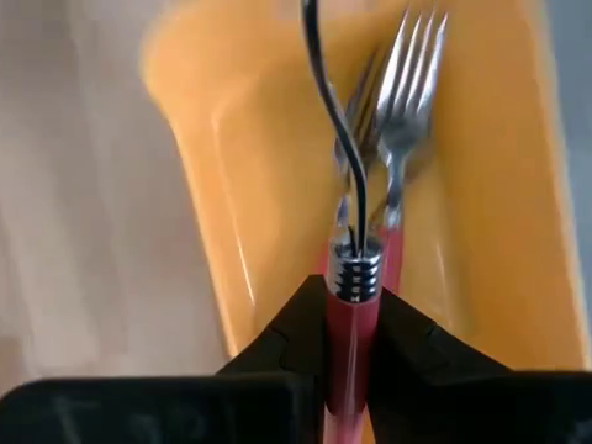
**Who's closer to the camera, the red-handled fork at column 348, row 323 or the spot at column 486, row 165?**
The red-handled fork at column 348, row 323.

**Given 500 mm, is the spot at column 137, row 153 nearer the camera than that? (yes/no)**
Yes.

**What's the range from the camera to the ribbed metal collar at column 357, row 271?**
Approx. 7.0 cm.

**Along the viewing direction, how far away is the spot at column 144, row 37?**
Approx. 20.1 cm.

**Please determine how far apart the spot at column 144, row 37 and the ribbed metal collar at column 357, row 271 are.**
Approx. 18.6 cm.

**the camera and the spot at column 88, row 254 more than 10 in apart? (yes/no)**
No.

